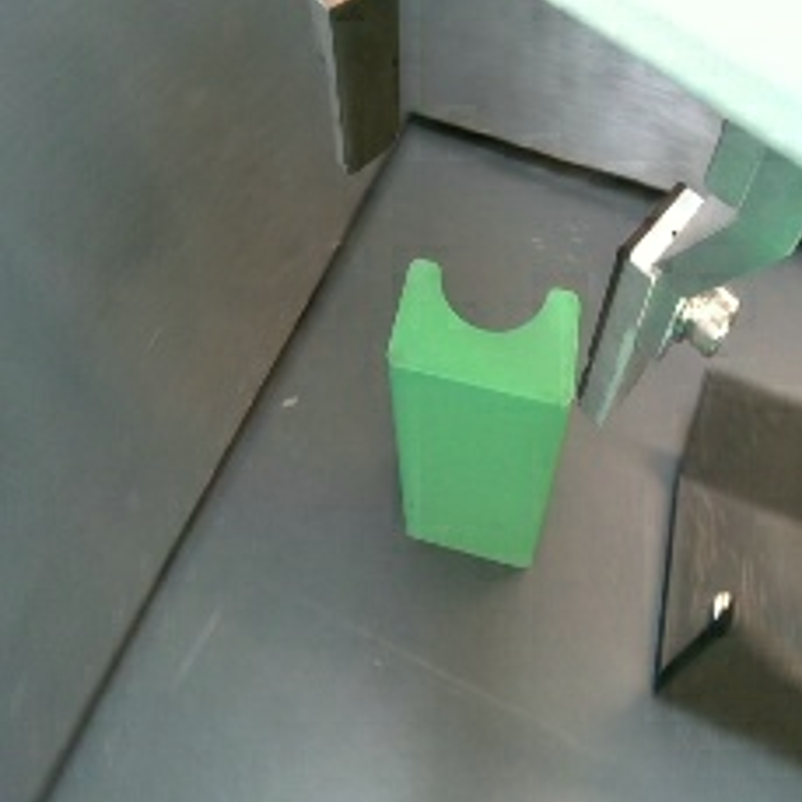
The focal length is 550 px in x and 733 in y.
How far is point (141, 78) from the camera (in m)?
0.26
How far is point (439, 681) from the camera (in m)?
0.23
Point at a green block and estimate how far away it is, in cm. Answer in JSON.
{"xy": [481, 418], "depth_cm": 18.1}
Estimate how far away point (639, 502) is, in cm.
26.1
